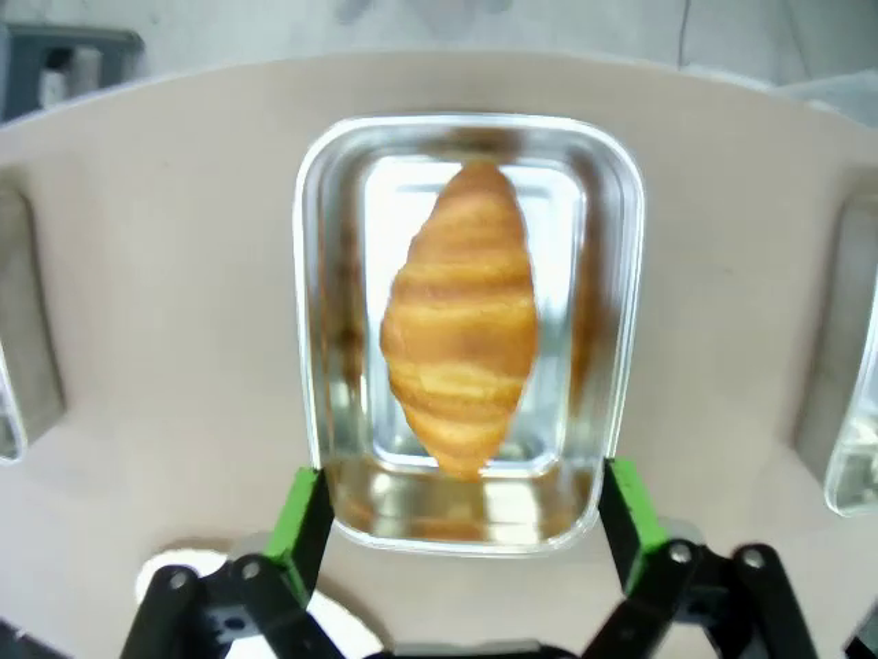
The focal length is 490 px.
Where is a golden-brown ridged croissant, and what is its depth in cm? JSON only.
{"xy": [464, 334], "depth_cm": 19.1}
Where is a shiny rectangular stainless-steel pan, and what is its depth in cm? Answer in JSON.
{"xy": [622, 218], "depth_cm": 17.6}
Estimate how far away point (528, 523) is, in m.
0.223
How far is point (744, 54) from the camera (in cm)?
89.0
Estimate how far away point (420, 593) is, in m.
0.300
